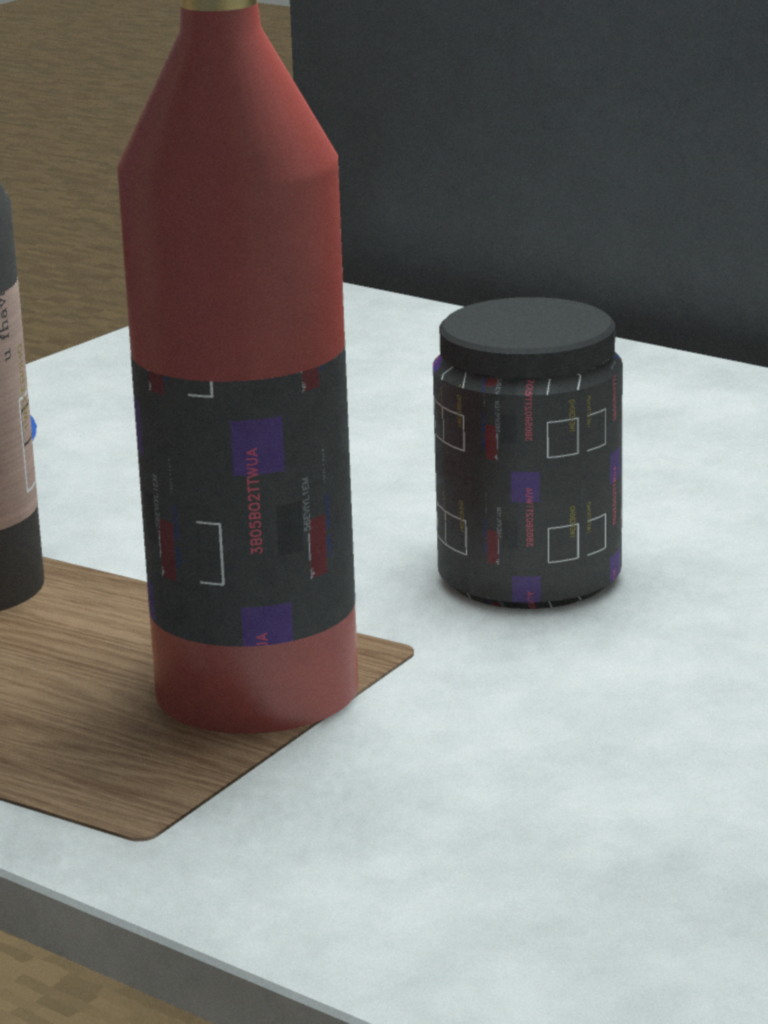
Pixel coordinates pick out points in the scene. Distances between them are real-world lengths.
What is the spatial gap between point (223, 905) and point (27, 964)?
1.545 metres

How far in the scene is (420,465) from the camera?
1.342 m

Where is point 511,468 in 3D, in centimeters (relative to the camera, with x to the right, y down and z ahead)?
(5.7, -2.0, 113.5)

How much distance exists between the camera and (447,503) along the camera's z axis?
116.5cm

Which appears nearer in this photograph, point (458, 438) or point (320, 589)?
point (320, 589)

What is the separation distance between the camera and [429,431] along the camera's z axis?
4.562 ft

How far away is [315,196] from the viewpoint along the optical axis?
986mm

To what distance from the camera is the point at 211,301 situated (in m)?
0.984

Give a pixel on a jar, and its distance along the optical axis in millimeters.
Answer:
[528,452], 1131 millimeters

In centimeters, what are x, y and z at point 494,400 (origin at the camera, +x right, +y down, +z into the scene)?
(4.9, -5.0, 112.5)

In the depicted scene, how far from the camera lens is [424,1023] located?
0.854m

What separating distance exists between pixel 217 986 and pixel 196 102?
1.097 ft

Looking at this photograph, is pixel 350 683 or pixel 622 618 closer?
pixel 350 683

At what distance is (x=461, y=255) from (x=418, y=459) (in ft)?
1.044

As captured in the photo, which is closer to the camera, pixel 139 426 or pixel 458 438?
pixel 139 426

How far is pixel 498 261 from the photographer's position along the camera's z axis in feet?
5.310

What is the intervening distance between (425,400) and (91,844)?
519mm

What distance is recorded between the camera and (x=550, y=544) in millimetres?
1148
